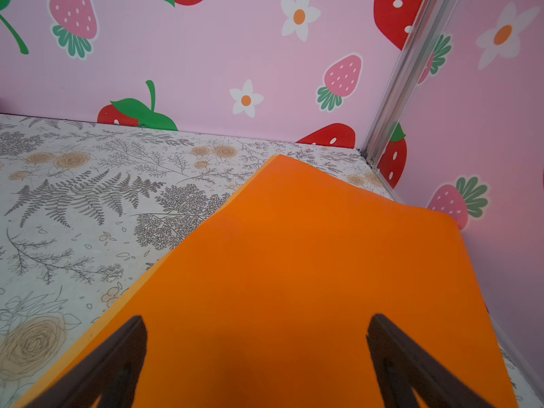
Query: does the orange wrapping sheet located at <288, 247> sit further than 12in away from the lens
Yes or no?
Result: no
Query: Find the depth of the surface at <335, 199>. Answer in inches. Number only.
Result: 11.9
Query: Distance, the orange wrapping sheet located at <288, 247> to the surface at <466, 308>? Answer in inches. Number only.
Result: 6.9
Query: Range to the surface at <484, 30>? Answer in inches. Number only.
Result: 12.6
